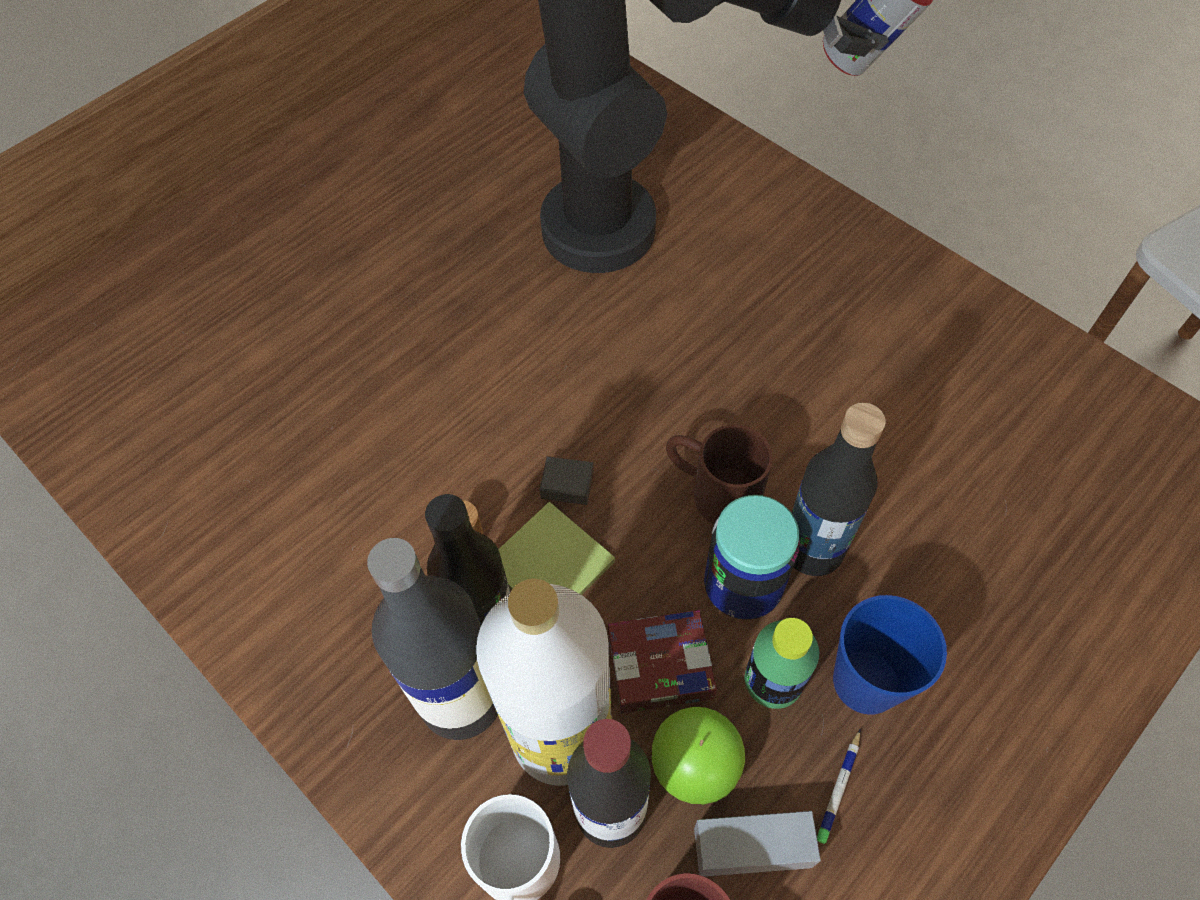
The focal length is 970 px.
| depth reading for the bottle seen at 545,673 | 0.609 m |
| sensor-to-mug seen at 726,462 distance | 0.964 m |
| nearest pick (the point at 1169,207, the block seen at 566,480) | the block seen at 566,480 |
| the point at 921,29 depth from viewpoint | 2.319 m |
